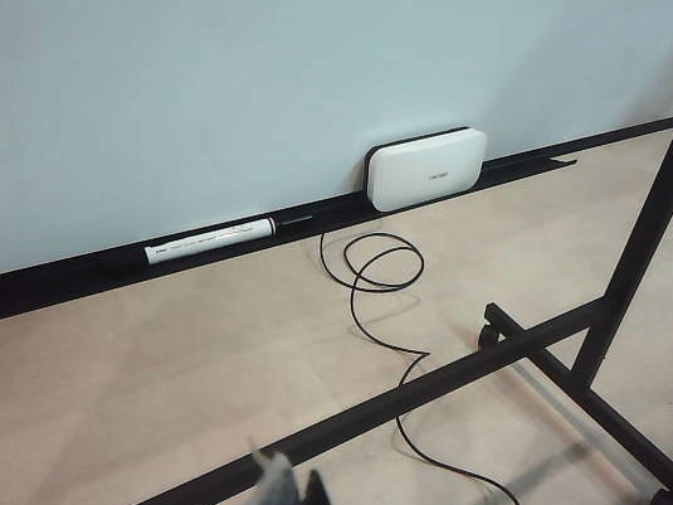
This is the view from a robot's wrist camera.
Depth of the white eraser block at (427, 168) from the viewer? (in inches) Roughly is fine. 21
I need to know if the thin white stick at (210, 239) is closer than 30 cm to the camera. no
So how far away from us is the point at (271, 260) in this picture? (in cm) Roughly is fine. 159
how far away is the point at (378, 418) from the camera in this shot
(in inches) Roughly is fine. 31
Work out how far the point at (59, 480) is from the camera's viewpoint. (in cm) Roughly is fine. 104
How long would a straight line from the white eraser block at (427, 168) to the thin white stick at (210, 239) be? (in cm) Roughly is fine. 21
